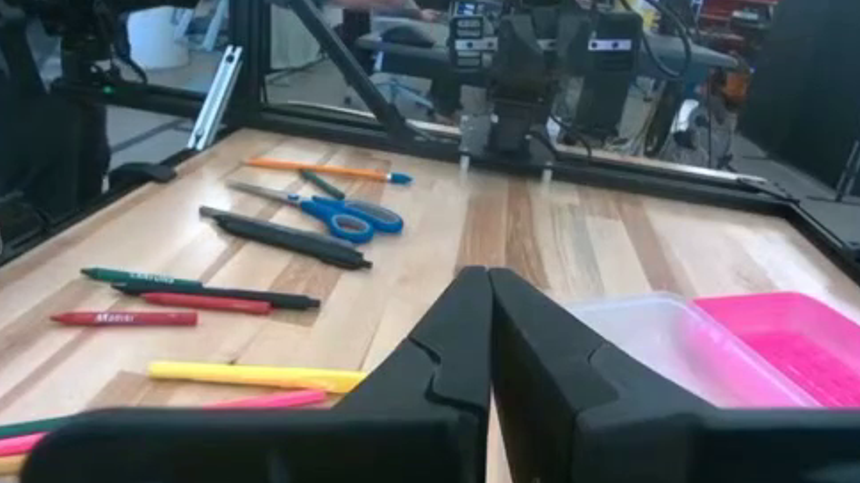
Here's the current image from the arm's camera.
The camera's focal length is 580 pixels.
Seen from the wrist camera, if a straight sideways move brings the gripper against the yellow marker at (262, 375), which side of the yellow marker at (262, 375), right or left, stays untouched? Left.
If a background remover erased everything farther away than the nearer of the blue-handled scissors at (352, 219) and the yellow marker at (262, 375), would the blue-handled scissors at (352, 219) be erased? Yes.
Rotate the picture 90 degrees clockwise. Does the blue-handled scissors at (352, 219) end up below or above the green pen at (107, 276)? Below.
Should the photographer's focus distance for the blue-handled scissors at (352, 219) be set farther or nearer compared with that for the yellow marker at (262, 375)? Farther.
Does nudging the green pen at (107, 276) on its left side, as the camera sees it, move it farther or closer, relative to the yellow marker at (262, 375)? Closer.
